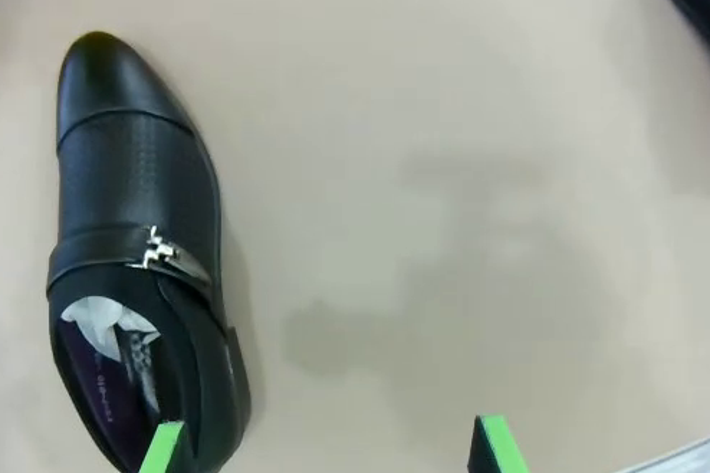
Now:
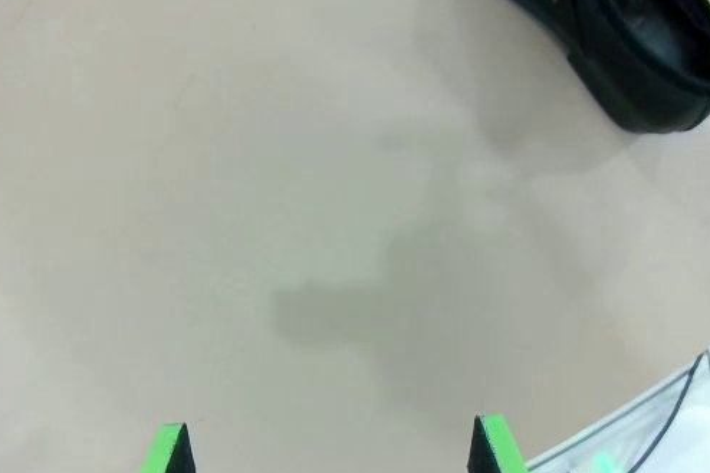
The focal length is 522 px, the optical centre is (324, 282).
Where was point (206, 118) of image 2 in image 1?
[393, 50]
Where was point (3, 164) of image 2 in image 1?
[145, 44]
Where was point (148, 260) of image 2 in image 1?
[296, 180]
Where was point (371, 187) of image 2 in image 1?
[545, 162]
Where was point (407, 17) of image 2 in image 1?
[602, 13]
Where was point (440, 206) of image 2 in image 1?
[603, 198]
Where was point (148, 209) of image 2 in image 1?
[309, 126]
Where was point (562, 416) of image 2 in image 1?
[659, 432]
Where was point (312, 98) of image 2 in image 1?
[505, 61]
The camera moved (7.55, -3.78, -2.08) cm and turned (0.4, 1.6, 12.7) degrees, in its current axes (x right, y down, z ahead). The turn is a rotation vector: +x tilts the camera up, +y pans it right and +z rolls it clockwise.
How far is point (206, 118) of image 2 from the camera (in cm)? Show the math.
Match in image 1: (393, 50)
Lens distortion: too large to triangulate
Depth by eye: about 30.9 cm
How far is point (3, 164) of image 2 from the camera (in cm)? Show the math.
Match in image 1: (145, 44)
Lens distortion: too large to triangulate
Depth by eye: about 32.0 cm
